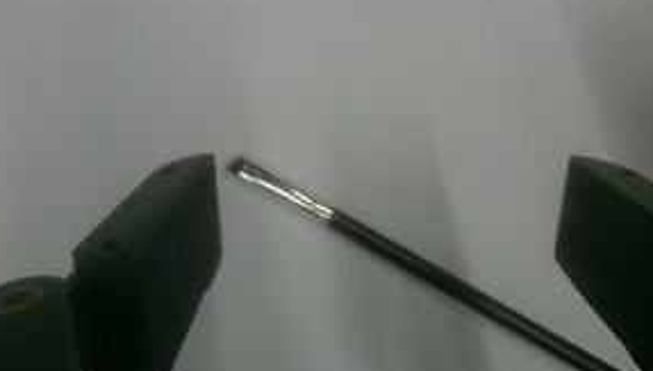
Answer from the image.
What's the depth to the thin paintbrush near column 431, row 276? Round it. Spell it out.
fifteen centimetres
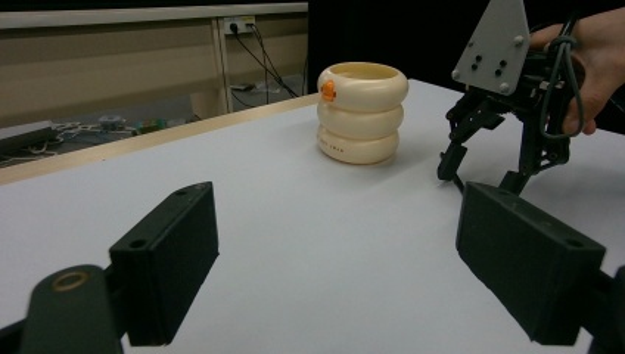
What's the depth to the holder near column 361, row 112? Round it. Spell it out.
thirty-five centimetres
